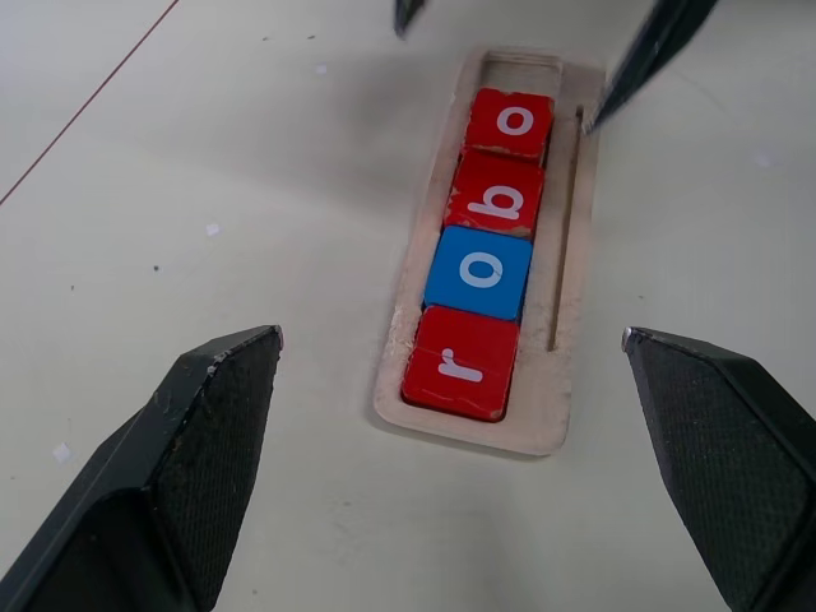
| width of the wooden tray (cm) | 6.0 |
